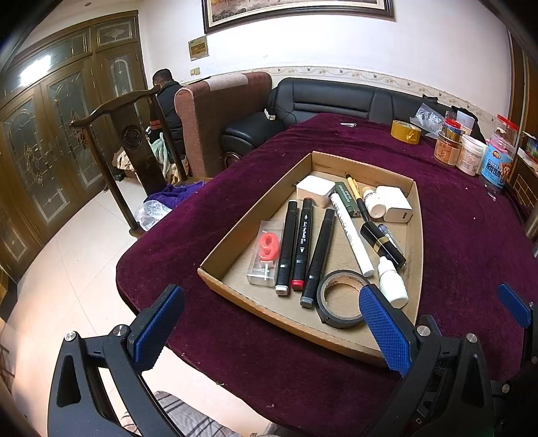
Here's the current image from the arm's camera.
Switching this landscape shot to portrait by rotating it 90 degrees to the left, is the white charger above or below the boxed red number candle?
above

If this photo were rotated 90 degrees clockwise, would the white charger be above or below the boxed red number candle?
below

